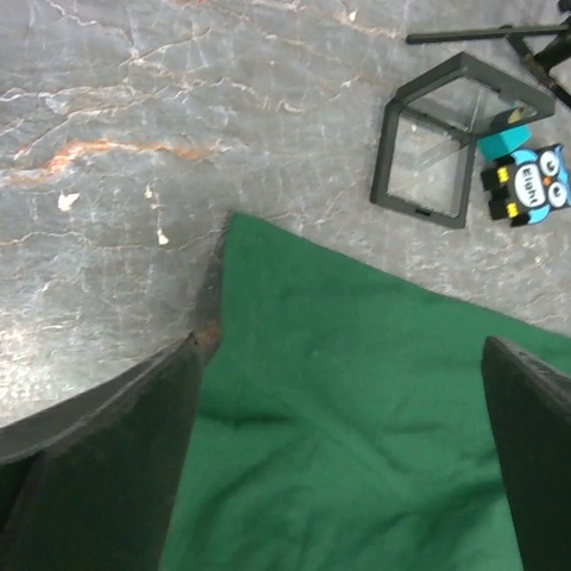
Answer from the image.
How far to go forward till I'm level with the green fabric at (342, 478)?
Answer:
about 2.5 cm
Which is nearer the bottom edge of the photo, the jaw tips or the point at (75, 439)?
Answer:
the point at (75, 439)
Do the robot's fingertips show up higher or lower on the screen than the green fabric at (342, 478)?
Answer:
higher
